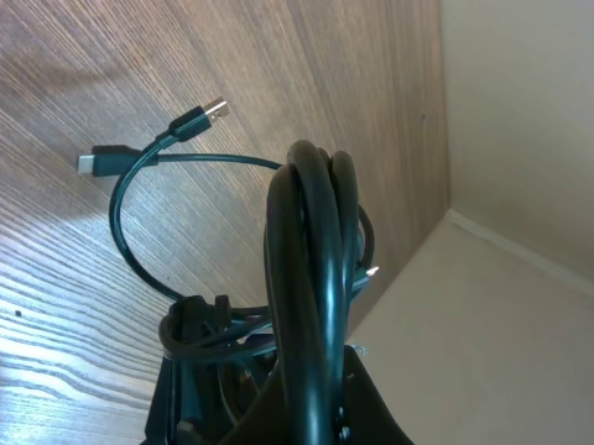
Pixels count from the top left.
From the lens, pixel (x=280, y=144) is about forty-six centimetres away.
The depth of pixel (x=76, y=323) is thirty-eight centimetres.
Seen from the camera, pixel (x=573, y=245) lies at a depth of seventy-five centimetres.
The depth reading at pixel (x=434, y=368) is eighty centimetres.
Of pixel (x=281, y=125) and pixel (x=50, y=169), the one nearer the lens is pixel (x=50, y=169).
